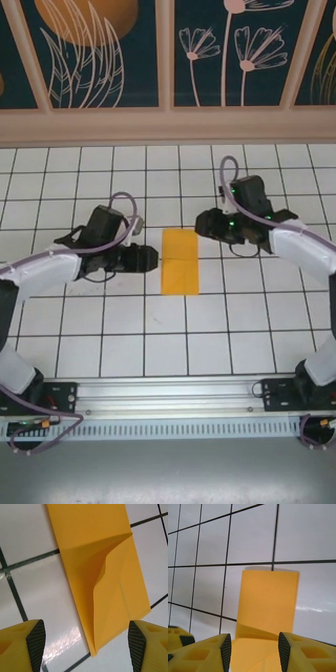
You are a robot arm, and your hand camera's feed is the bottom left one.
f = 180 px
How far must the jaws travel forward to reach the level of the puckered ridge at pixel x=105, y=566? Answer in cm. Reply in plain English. The forward offset of the puckered ridge at pixel x=105, y=566 from the gripper's fingertips along the gripper's pointing direction is 9.4 centimeters.
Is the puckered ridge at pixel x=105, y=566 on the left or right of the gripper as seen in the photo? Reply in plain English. To line up with the puckered ridge at pixel x=105, y=566, the gripper must shift right.
